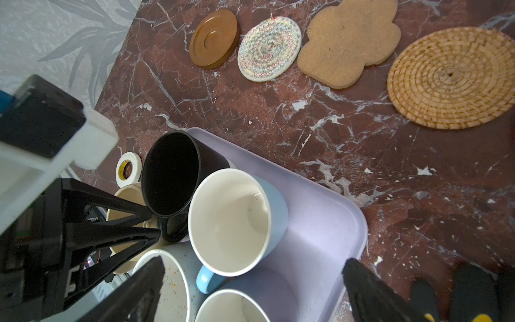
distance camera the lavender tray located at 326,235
~21.4 cm
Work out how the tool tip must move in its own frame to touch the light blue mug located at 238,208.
left: 1.2 cm, then down: 5.9 cm, then forward: 11.2 cm
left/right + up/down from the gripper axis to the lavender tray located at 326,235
right: 9.1 cm, then down: 8.1 cm
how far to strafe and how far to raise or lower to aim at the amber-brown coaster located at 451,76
right: 21.3 cm, then up: 7.7 cm
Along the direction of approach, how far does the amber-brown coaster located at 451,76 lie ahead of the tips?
~14.4 cm
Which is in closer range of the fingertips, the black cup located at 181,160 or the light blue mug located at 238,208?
the light blue mug
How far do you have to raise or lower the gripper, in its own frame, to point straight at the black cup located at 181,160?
down: 2.1 cm
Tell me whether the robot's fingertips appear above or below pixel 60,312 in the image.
above
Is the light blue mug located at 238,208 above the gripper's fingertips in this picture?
yes
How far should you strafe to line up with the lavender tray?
right: 9.1 cm
